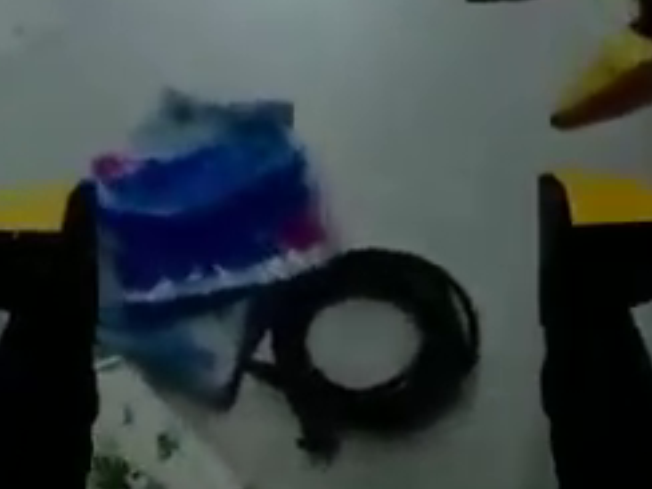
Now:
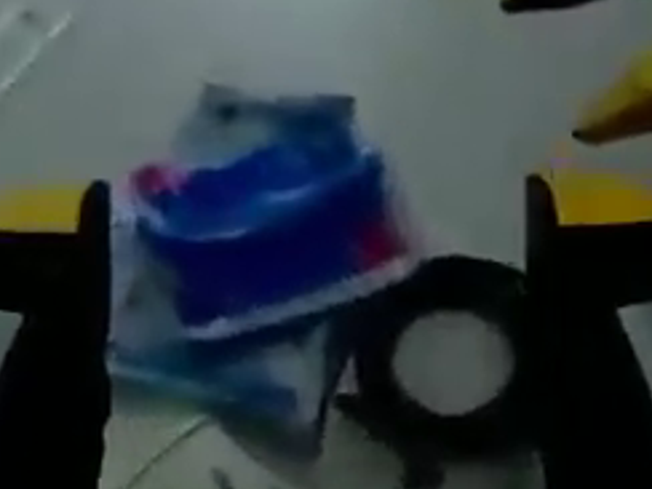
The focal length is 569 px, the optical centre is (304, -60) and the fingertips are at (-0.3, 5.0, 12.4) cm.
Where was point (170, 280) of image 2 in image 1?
[114, 248]
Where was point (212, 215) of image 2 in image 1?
[157, 196]
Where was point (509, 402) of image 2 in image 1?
[413, 381]
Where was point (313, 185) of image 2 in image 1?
[246, 177]
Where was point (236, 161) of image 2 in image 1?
[184, 155]
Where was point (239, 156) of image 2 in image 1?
[187, 150]
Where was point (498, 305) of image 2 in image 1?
[415, 295]
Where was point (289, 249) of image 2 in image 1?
[219, 231]
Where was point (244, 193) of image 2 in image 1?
[187, 181]
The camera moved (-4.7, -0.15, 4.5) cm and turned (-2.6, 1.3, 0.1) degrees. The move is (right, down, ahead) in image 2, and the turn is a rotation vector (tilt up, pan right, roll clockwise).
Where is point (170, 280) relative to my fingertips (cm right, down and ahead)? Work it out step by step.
Match in image 1: (114, 248)
Lens distortion: too large to triangulate
Depth by eye ≈ 22.7 cm
Right of the camera ≈ -6.3 cm
Down from the camera ≈ 15.9 cm
Offset = (right, down, depth) - fingertips = (-6.3, 15.9, 22.7) - (-0.3, 5.0, 12.4) = (-6.0, 10.9, 10.3) cm
Between the fingers? no
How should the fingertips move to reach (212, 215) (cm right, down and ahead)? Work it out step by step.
Match in image 1: (157, 196)
Lens distortion: too large to triangulate
Depth by eye ≈ 25.5 cm
Right of the camera ≈ -4.6 cm
Down from the camera ≈ 13.6 cm
Offset = (right, down, depth) - fingertips = (-4.6, 13.6, 25.5) - (-0.3, 5.0, 12.4) = (-4.3, 8.6, 13.1) cm
Between the fingers? no
